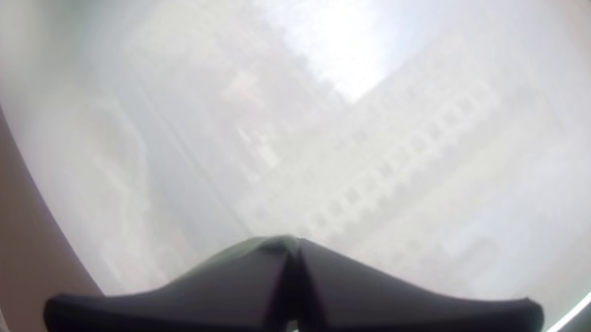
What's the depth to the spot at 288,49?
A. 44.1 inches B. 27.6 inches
B. 27.6 inches
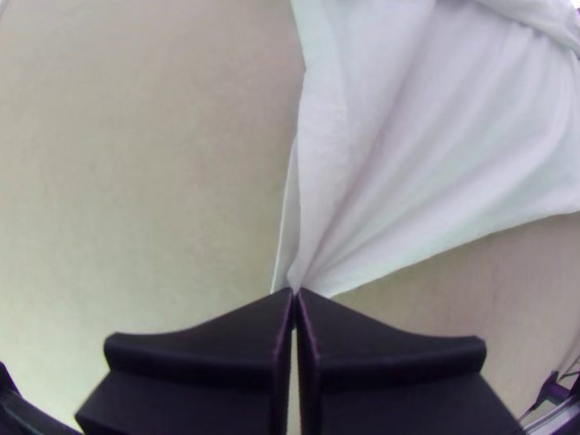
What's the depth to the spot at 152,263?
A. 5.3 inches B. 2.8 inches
A. 5.3 inches
